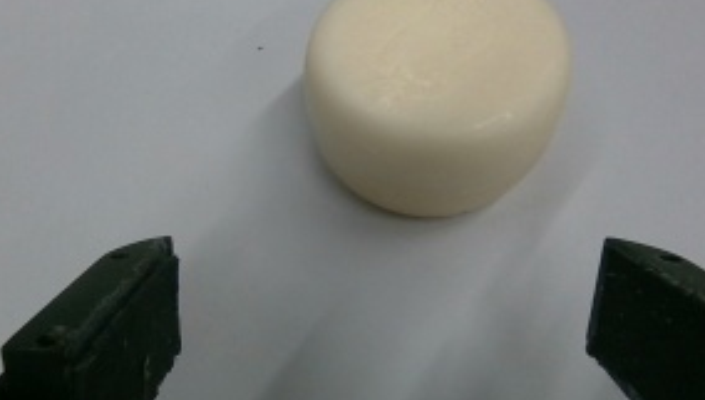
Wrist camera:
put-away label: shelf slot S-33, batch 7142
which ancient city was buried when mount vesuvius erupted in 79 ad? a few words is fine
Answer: pompeii, in italy
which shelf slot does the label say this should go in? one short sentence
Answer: it should go in shelf slot S-33.
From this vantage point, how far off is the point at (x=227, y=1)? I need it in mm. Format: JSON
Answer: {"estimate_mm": 194}
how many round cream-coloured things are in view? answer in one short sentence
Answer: there is one round cream-coloured thing.
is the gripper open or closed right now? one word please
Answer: open
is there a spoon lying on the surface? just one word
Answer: no
